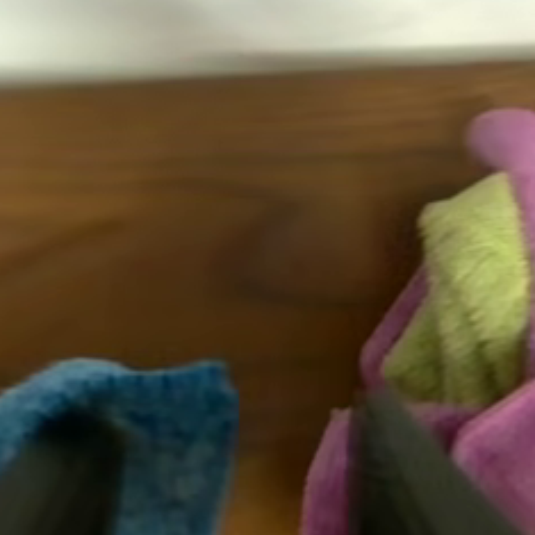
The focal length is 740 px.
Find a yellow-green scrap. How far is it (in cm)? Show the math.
Pixel: (479, 301)
Edge pixels: (450, 401), (477, 182)
Size in pixels = √((477 - 450)² + (401 - 182)²) = 221 px
Real size ≈ 7.5 cm
Distance = focal length · real size / size in pixels = 740 · 7.5 / 221 = 25.1 cm
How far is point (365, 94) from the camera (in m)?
0.353
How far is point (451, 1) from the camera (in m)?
0.365
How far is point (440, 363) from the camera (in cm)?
24.5
